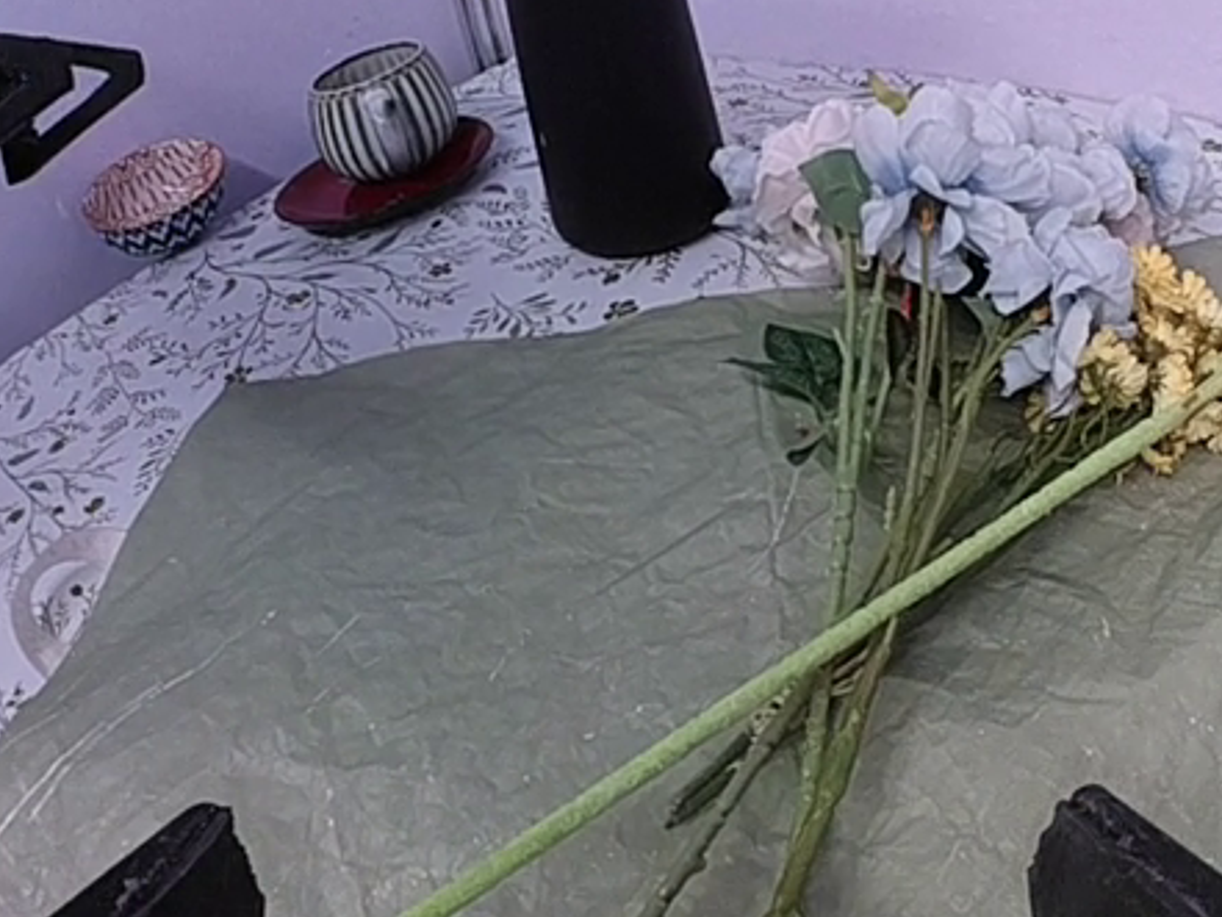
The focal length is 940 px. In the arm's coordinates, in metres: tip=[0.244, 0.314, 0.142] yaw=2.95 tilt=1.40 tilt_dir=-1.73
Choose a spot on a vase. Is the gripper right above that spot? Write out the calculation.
Vase: at (624, 128)
Going straight down, the gripper lands: below the image
Error right in the image ≈ -0.013 m
Error up in the image ≈ 0.378 m
Image right, in the arm's axes = (cos(yaw), sin(yaw)) = (cos(2.95), sin(2.95)) = (-0.982, 0.190)
Image up, in the arm's axes = (-sin(yaw), cos(yaw)) = (-0.190, -0.982)
Move = error right × image right + error up × image up = -0.013 × (-0.982, 0.190) + 0.378 × (-0.190, -0.982) = (-0.059, -0.374) m
Target = tip + move = (0.244, 0.314) + (-0.059, -0.374) = (0.185, -0.060) m
Length of the move = √((-0.059)² + (-0.374)²) = 0.379 m
Lined up (within 0.02 m)? 0.379 ≥ 0.02, so no
